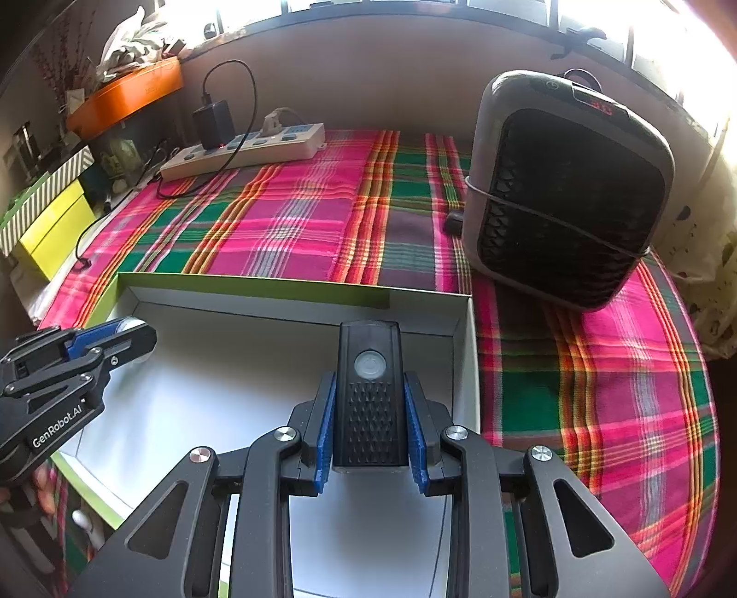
the spot at pixel (393, 84)/the spot at pixel (590, 169) closer to camera:
the spot at pixel (590, 169)
distance from camera to the black bike light seen at (371, 391):
103 mm
the grey heater seen at (567, 184) camera depth:
99 mm
farther item, the spot at pixel (377, 339) vs the spot at pixel (197, 209):
the spot at pixel (197, 209)
